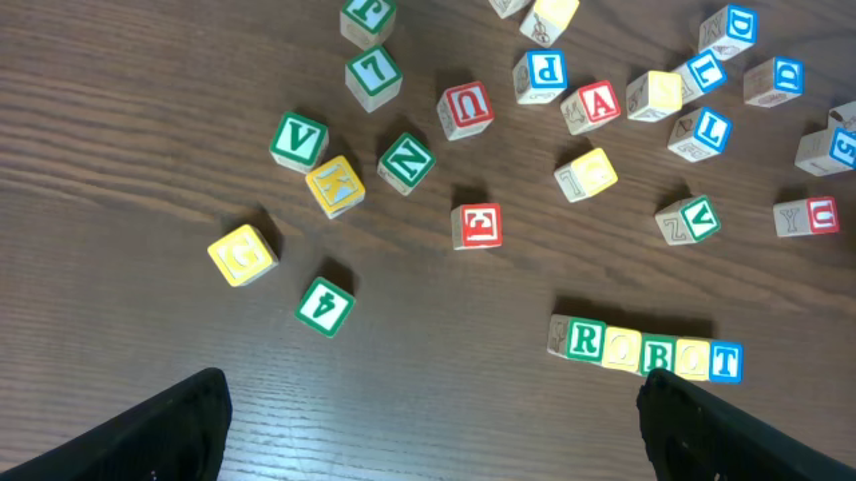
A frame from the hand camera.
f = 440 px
What's the minimum gripper opening that fits around the yellow-faced wooden cube at (242, 254)? Reply in plain English.

I'd say 3.2 cm.

How much is the width of the green block at (328, 302)? Reply in plain English.

Something like 3.0 cm.

